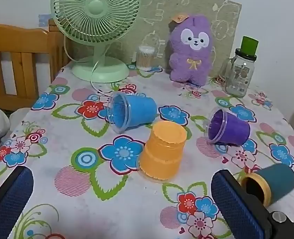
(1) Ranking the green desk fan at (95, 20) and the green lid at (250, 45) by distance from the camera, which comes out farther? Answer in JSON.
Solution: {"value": "green lid"}
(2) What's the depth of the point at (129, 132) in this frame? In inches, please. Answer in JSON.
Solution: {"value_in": 16.7}
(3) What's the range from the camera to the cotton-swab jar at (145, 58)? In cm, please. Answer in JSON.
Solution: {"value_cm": 67.0}
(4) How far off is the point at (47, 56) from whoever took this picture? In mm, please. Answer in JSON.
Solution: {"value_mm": 683}
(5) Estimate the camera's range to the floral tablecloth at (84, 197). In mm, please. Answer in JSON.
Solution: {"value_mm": 283}
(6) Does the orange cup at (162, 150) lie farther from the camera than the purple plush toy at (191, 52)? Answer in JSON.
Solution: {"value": false}
